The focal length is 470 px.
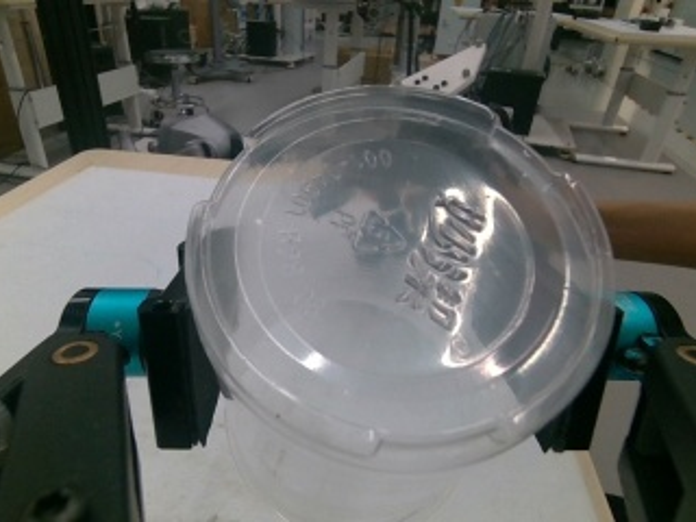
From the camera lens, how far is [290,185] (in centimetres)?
9.4

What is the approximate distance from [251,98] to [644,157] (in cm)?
267.4

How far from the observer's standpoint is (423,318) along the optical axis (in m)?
0.09

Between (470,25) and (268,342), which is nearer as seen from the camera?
(268,342)

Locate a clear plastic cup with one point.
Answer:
(322, 466)

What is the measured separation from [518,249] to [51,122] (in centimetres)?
238.1

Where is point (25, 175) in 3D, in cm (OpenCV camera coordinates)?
(-147.3, -39.2, 204.4)

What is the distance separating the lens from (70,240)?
16.81 inches

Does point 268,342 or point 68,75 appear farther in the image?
point 68,75

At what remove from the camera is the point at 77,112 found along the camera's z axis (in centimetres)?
124.6

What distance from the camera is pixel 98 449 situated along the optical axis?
53 millimetres

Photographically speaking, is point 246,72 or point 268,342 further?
point 246,72

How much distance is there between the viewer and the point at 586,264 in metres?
0.09

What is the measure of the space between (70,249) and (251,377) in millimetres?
416

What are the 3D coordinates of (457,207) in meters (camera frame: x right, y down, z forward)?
(0.021, -0.010, 0.093)

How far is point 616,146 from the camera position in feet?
10.52

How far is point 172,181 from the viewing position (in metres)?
0.56

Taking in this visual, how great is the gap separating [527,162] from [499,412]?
0.162ft
